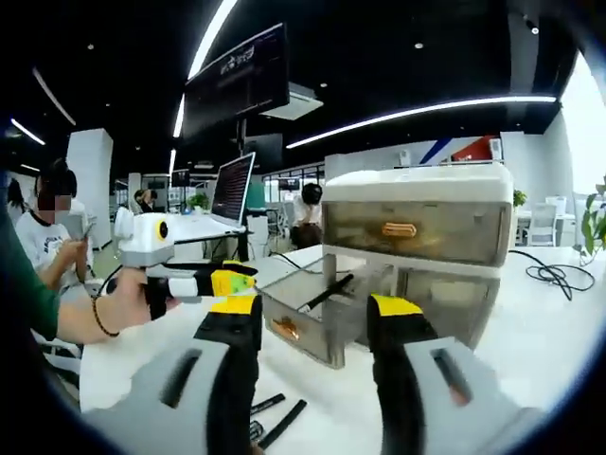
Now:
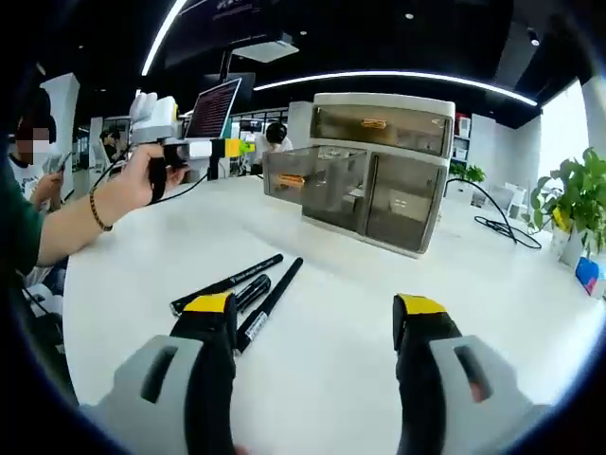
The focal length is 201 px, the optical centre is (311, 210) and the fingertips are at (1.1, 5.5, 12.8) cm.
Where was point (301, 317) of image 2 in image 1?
out of view
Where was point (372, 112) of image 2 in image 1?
[396, 208]
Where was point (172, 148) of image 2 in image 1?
[154, 280]
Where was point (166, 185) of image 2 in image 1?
[166, 304]
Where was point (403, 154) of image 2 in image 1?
[440, 267]
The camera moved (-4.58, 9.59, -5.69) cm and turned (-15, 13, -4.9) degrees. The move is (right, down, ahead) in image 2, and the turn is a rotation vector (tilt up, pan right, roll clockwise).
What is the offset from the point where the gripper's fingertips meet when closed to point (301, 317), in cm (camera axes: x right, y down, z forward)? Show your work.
In image 1: out of view, so can't triangulate
Depth: about 15.3 cm
Right of the camera: about -0.9 cm
Down from the camera: about 9.0 cm
From the fingertips = (right, down, depth) - fingertips = (-0.9, 9.0, 15.3) - (1.1, 5.5, 12.8) = (-2.0, 3.5, 2.5) cm
Between the fingers? no
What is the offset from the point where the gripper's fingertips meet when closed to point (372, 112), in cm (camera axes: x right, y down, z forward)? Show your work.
In image 1: (396, 208)
Lens distortion: too large to triangulate
Depth: about 25.8 cm
Right of the camera: about 8.9 cm
Down from the camera: about -14.4 cm
From the fingertips = (right, down, depth) - fingertips = (8.9, -14.4, 25.8) - (1.1, 5.5, 12.8) = (7.8, -19.9, 13.0) cm
Between the fingers? no
